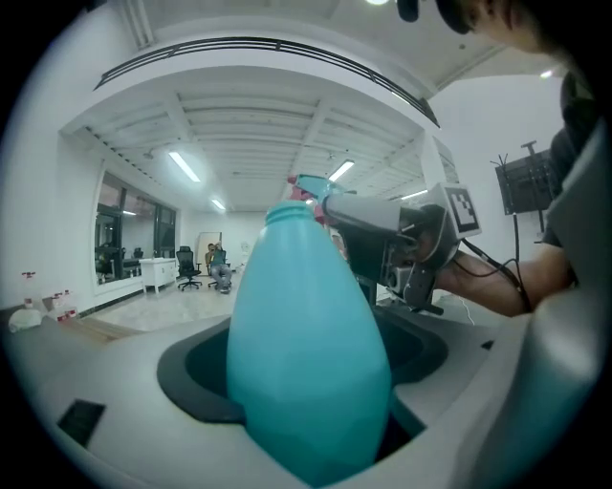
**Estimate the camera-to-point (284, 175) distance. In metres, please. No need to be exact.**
3.2

